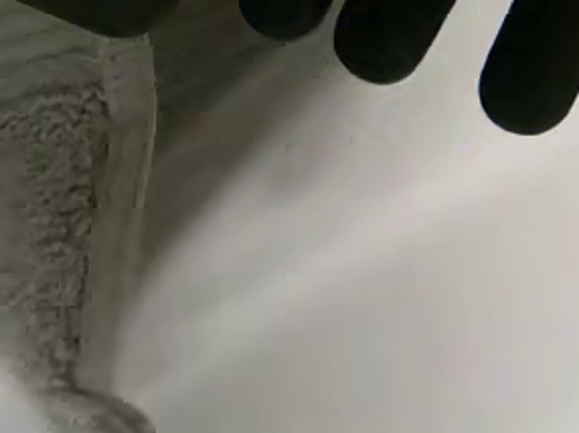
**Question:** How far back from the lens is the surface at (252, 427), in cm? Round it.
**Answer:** 23 centimeters

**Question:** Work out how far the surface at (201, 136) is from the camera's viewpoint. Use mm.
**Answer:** 212 millimeters

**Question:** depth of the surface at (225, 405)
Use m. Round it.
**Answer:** 0.23 meters

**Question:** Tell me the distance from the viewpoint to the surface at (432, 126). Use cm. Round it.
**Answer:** 24 centimeters

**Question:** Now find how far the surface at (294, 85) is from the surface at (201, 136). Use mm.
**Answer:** 30 millimeters

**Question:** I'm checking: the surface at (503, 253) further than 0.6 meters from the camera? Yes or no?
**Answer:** No

